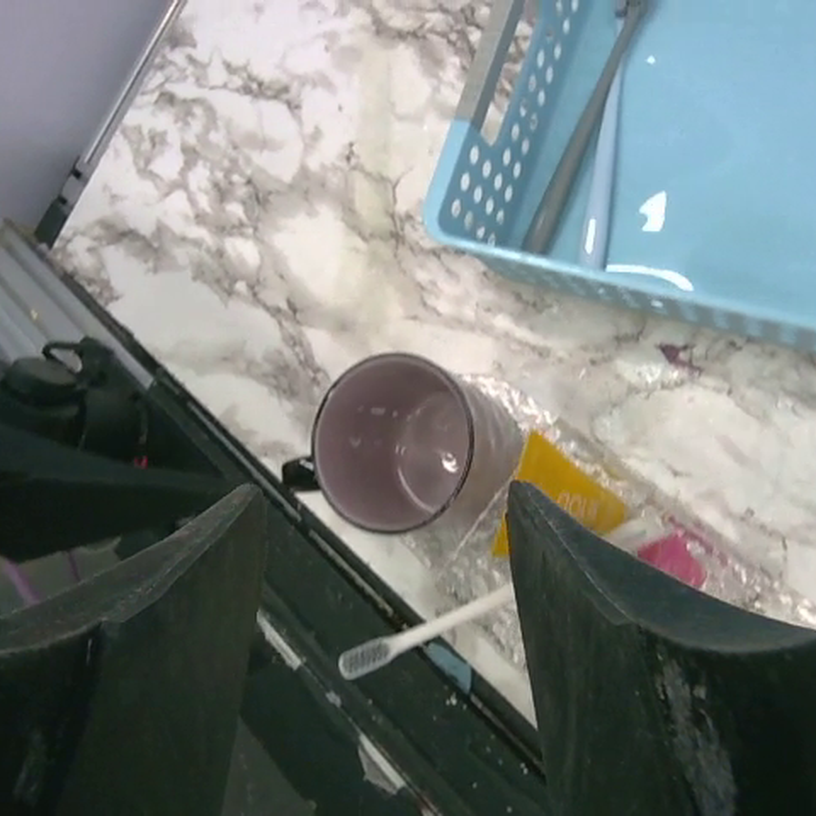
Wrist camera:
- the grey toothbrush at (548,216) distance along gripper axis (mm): 255
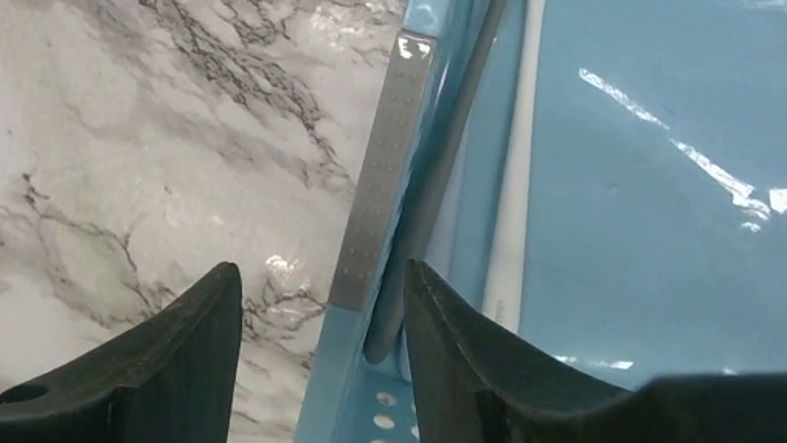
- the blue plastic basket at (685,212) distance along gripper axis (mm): 69
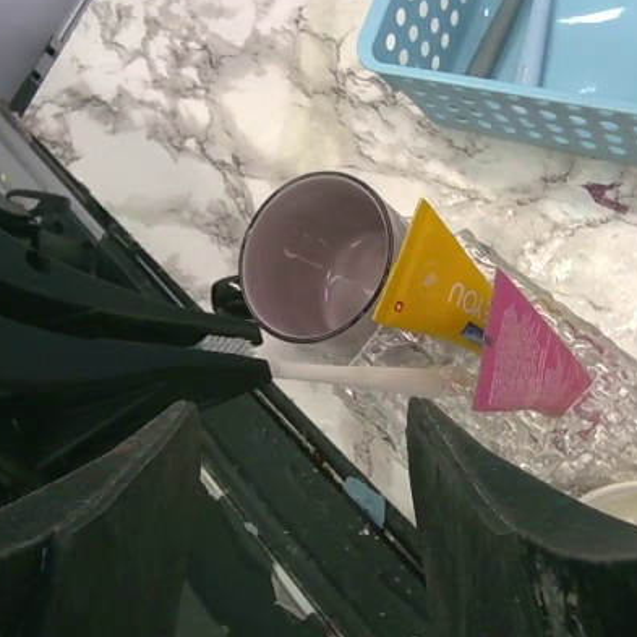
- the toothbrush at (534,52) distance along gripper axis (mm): 278
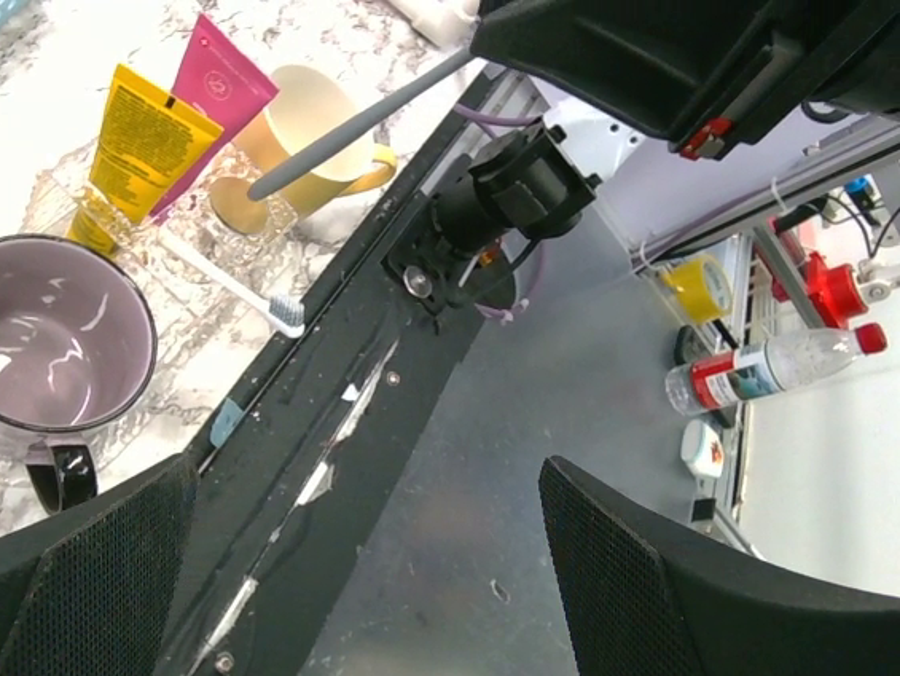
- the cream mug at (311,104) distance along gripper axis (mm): 327
